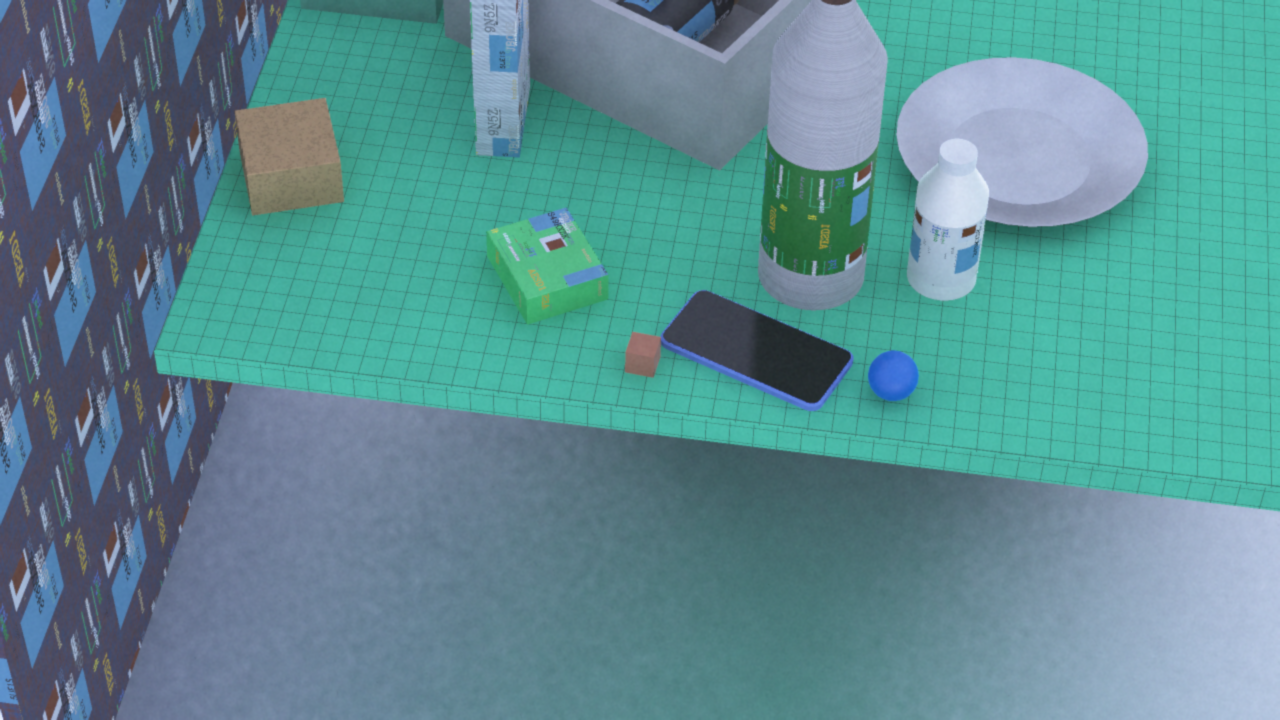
Q: what is distance of the block at (642, 354) to the camera
Reply in plain English.
A: The photo places the block at (642, 354) at a depth of 2.10 m.
Q: Tell me the distance between the camera and the box at (289, 156). Reply in plain English.
A: The box at (289, 156) has a depth from the camera of 2.22 m.
Q: How far away from the viewer does the bottle at (948, 224) sit? Reply in plain English.
A: The camera's distance to the bottle at (948, 224) comes out to 2.12 m.
Q: What is the range offset of the surface at (813, 461) behind the surface at (1044, 95)? Reply in plain English.
A: With the surface at (1044, 95) set to zero depth, the surface at (813, 461) sits at 0.78 m.
Q: Is the camera more than 1 m away from the phone at (757, 350)? (yes/no)
A: Yes
Q: Please give distance of the phone at (757, 350) from the block at (642, 354). Reply in plain English.
A: Straight-line distance, the phone at (757, 350) to the block at (642, 354): 0.10 m.
Q: Which is closer to where the photo was taken from, the surface at (1145, 550) or the surface at (636, 29)? Reply in plain English.
A: Between the surface at (636, 29) and the surface at (1145, 550), the nearer to the camera turns out to be the surface at (636, 29).
